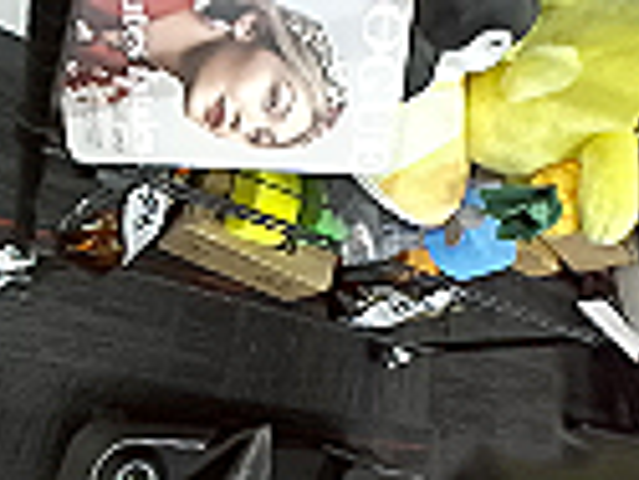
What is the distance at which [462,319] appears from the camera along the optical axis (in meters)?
1.47

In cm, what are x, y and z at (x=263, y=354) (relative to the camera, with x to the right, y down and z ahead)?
(-13.0, 26.7, 105.5)

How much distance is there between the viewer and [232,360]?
3.315 feet

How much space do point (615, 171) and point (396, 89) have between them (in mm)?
216

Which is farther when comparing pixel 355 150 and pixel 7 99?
pixel 7 99

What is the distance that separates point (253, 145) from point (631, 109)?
0.33 meters

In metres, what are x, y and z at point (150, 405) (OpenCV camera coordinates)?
(-0.332, 0.328, 0.896)

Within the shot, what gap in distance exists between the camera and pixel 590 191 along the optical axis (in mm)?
422

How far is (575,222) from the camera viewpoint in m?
0.45

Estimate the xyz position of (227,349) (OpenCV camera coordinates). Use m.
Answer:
(-0.203, 0.244, 1.009)

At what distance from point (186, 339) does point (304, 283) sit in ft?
1.16

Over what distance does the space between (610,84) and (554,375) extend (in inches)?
61.78

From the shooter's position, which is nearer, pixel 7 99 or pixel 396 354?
pixel 7 99

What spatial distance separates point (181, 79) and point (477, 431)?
1.39 meters

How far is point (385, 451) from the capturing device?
118.8 cm

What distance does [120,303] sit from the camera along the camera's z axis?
910 mm

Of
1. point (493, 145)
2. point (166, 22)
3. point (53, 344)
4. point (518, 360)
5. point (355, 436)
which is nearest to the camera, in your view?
point (166, 22)

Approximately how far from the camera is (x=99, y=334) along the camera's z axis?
877 mm

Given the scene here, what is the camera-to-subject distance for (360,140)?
1.283ft

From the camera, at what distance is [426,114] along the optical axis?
45.1 centimetres

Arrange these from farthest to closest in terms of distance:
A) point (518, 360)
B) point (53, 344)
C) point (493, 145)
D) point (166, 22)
point (518, 360) > point (53, 344) > point (493, 145) > point (166, 22)

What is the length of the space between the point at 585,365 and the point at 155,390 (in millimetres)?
1679

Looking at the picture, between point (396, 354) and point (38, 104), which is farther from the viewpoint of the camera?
point (396, 354)
